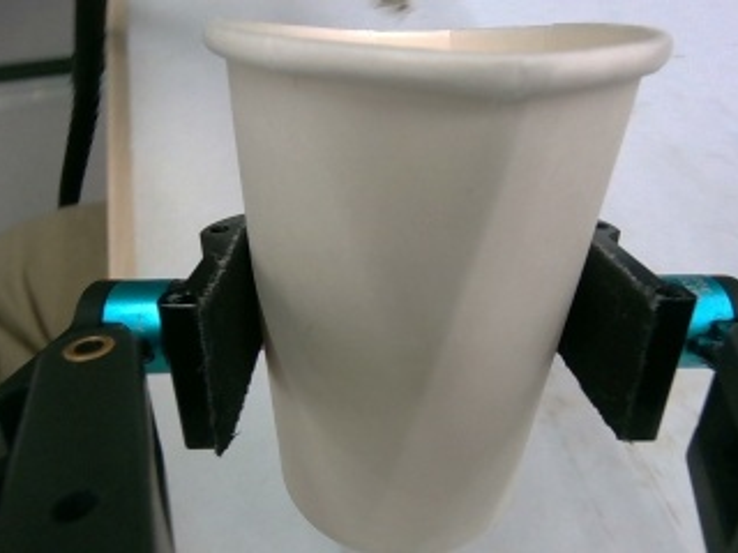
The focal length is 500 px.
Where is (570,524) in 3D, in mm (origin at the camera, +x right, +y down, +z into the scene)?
(65, 80, 161)

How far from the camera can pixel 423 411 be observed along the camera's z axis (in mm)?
77

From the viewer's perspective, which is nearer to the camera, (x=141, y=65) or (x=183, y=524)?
(x=183, y=524)

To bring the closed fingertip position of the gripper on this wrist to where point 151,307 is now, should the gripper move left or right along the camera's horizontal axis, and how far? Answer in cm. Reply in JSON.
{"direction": "left", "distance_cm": 3.8}

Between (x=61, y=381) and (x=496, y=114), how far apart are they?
2.30 inches

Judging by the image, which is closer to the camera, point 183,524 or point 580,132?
point 580,132

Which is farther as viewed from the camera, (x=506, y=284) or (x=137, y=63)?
(x=137, y=63)

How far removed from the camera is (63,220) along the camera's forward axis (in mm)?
336

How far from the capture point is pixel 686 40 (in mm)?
303

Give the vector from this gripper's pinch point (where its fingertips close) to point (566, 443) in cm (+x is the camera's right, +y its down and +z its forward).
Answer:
(6.1, 5.2, 6.2)

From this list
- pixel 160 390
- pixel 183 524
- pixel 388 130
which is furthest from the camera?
pixel 160 390

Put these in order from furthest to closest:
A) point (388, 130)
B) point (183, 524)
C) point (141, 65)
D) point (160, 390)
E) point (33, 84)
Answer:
1. point (33, 84)
2. point (141, 65)
3. point (160, 390)
4. point (183, 524)
5. point (388, 130)

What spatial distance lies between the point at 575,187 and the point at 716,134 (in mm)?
256

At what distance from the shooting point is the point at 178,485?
0.549 ft

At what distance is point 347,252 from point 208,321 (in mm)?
24

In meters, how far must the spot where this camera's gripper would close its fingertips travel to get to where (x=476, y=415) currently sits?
0.038

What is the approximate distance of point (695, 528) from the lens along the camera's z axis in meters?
0.160

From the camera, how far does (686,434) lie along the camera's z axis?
0.576 feet

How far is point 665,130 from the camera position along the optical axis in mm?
260

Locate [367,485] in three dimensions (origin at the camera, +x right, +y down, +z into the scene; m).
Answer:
(0.000, 0.036, 0.087)

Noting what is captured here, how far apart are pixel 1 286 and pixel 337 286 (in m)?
0.324

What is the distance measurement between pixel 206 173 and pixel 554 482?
201 mm

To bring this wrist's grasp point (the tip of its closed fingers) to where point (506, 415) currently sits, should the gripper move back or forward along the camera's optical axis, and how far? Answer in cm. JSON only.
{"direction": "back", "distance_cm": 3.0}

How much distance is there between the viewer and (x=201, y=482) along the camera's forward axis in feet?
0.551

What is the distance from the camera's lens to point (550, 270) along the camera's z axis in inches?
2.72

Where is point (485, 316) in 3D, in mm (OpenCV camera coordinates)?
(16, 5, 69)

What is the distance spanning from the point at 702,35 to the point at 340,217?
0.348m
